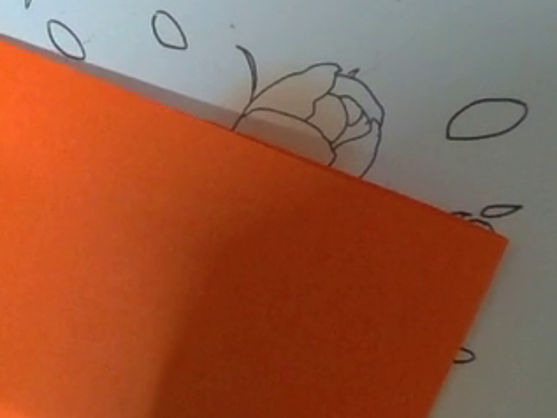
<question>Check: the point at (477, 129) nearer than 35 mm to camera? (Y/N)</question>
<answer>N</answer>
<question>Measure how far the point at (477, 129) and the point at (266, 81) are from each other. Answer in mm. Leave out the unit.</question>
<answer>25</answer>
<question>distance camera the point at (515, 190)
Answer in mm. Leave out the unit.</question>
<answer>80</answer>
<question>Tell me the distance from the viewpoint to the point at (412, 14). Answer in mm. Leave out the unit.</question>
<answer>80</answer>
